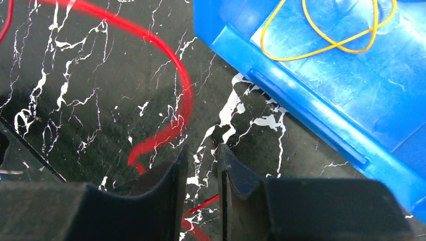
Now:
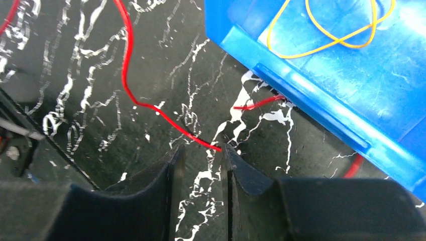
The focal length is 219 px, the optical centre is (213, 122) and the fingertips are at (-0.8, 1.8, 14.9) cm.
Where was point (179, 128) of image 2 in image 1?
[164, 131]
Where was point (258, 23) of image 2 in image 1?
[252, 22]
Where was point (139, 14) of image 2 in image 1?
[120, 5]
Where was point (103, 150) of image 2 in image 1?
[82, 152]
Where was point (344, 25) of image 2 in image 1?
[342, 28]
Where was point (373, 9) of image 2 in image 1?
[374, 13]
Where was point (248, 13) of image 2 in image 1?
[241, 11]
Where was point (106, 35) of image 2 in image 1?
[84, 26]
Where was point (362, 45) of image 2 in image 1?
[360, 50]
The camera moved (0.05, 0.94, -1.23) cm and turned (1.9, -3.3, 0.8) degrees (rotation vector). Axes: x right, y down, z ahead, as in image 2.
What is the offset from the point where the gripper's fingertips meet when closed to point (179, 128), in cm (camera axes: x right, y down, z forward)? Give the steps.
Same point in image 1: (164, 131)
Lens distortion: small
With the camera's turn undone = (164, 131) rotated by (-1.9, 3.3, -0.8) degrees = (177, 139)
Shift in y = 139 - 128 = 11 px
Pixels from centre = 139 - 122 = 17 px
Depth = (focal length * move down - pixels from centre * move ahead) / shift = (219 * 0.94 - 17 * (-1.23)) / 11 = (205.86 - (-20.91)) / 11 = 226.77 / 11 = 20.6 cm
Right of the camera = (x - centre x) * depth / focal length = (179 - 213) * 20.6 / 219 = -3.2 cm
Down from the camera = (y - centre y) * depth / focal length = (128 - 122) * 20.6 / 219 = 0.6 cm
Offset = (right, down, depth) - fingertips = (-3.2, 0.6, 20.6) - (-0.8, 1.8, 14.9) = (-2.4, -1.2, 5.7) cm
If I closed now, would that point be between the fingertips? no
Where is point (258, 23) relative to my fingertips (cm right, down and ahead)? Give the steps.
Same point in image 1: (252, 22)
Lens distortion: small
With the camera's turn undone = (252, 22) rotated by (-1.9, 3.3, -0.8) degrees = (263, 29)
Shift in y = 29 - 23 = 6 px, too small to triangulate
Depth: about 15.7 cm
Right of the camera = (x - centre x) * depth / focal length = (258 - 213) * 15.7 / 219 = 3.2 cm
Down from the camera = (y - centre y) * depth / focal length = (23 - 122) * 15.7 / 219 = -7.1 cm
Offset = (right, down, depth) - fingertips = (3.2, -7.1, 15.7) - (-0.8, 1.8, 14.9) = (4.0, -8.9, 0.8) cm
If I closed now, would that point be between the fingertips? no
